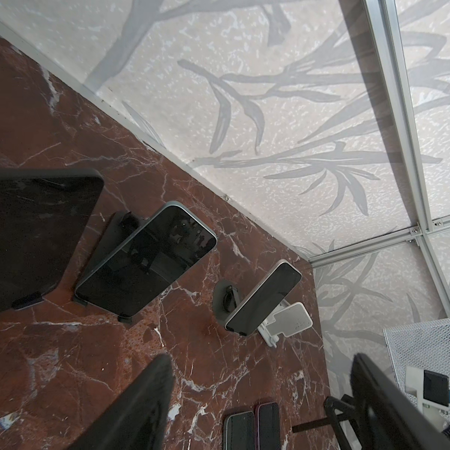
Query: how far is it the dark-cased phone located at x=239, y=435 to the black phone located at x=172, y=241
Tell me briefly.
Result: About 33 centimetres apart.
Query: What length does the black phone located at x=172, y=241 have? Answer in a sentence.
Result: I'd guess 15 centimetres.
